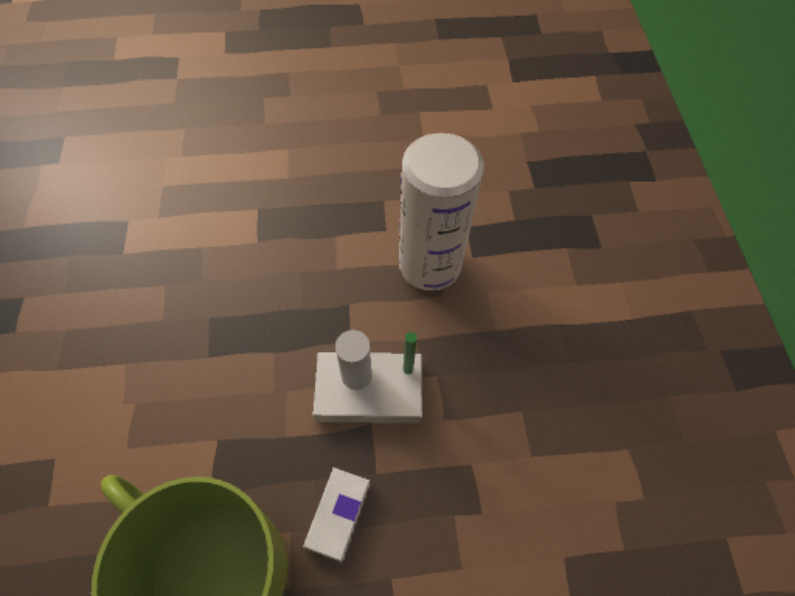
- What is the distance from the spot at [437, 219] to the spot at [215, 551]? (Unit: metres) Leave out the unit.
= 0.264
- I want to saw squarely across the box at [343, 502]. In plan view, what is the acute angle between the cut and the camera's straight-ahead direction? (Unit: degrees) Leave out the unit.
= 71
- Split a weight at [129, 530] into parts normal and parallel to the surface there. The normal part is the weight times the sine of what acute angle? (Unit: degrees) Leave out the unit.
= 3
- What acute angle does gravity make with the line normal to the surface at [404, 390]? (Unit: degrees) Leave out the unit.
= 0
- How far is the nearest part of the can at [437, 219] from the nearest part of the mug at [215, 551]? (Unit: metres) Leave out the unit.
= 0.202
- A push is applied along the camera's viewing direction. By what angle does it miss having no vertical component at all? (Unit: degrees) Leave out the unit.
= 63
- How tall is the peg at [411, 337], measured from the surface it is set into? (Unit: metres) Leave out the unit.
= 0.061
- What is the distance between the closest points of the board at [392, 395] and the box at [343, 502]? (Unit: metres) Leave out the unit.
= 0.035
